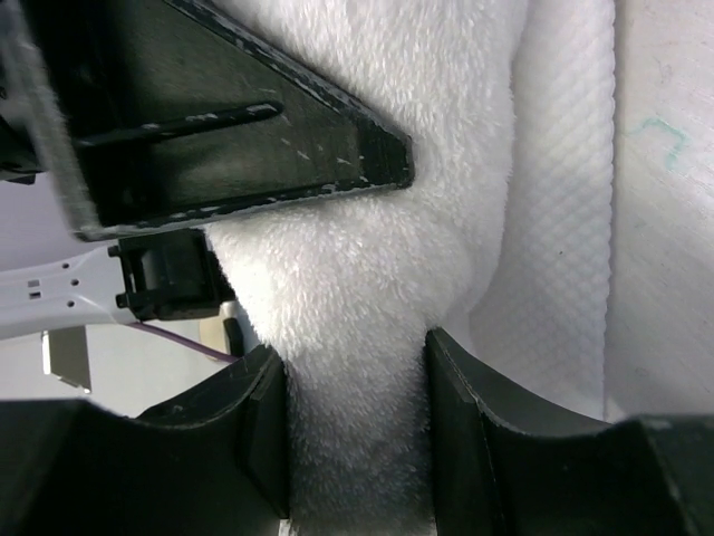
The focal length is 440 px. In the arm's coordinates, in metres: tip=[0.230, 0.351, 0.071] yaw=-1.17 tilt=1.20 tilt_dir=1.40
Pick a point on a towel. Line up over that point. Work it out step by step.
Towel: pixel (368, 223)
Where the gripper would land: (499, 299)
Error right in the picture ≈ 0.020 m, after correcting for the viewing angle (in raw pixels, the point is left of the landing spot)
Error up in the picture ≈ 0.040 m
Picture right, in the arm's axes = (cos(yaw), sin(yaw)) = (cos(-1.17), sin(-1.17)) = (0.390, -0.921)
Picture up, in the arm's axes = (-sin(yaw), cos(yaw)) = (0.921, 0.390)
Move = error right · picture right + error up · picture up = 0.020 · (0.390, -0.921) + 0.040 · (0.921, 0.390) = (0.045, -0.003) m
Goal = tip + move = (0.230, 0.351) + (0.045, -0.003) = (0.275, 0.348) m
Length of the move = √(0.045² + (-0.003)²) = 0.045 m
Lined up before moving (within 0.02 m)? 0.045 ≥ 0.02, so no
